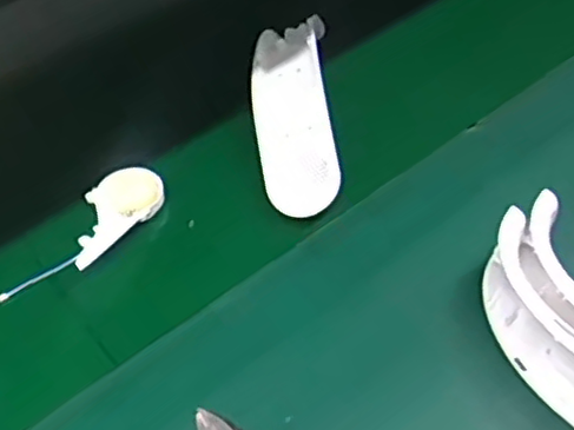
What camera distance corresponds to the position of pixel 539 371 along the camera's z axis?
1.311ft

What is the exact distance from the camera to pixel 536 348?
1.320 ft

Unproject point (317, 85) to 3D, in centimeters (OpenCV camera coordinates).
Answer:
(2.2, -9.4, 52.7)

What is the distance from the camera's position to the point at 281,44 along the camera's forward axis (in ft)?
1.860

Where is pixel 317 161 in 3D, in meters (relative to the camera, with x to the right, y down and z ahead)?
(0.021, -0.036, 0.497)

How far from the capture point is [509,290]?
412 millimetres

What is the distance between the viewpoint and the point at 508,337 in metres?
0.416

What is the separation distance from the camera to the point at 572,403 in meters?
0.387

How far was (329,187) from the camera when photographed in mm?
494

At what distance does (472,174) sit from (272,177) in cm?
14.5

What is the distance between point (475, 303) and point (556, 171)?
237 millimetres

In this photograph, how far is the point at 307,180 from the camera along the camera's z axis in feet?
1.635

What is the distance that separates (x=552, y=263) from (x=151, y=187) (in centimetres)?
27.3

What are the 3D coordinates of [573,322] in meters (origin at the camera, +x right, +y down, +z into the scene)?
(0.153, 0.057, 0.377)

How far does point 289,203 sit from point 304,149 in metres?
0.039

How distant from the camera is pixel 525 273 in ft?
1.324
